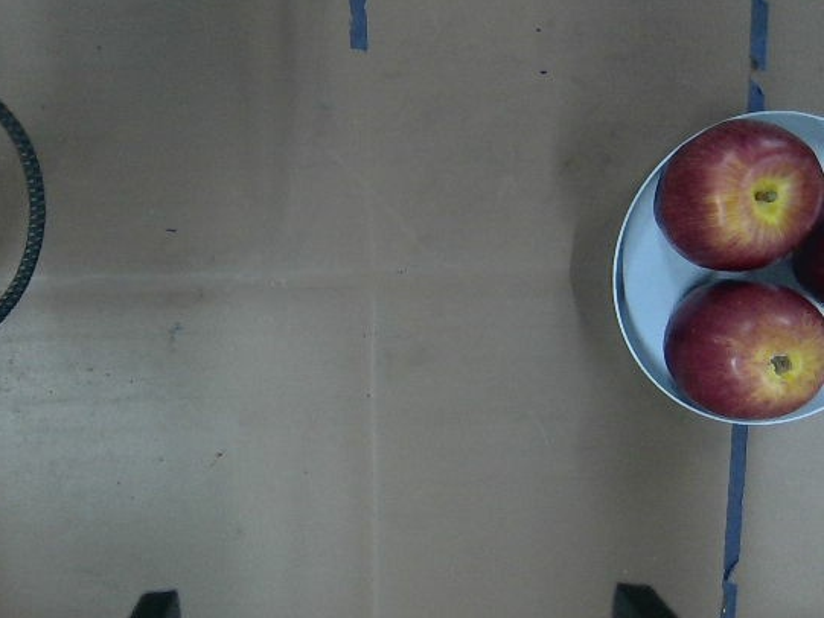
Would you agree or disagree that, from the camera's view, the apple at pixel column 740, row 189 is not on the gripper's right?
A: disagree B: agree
A
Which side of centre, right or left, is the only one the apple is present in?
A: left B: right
B
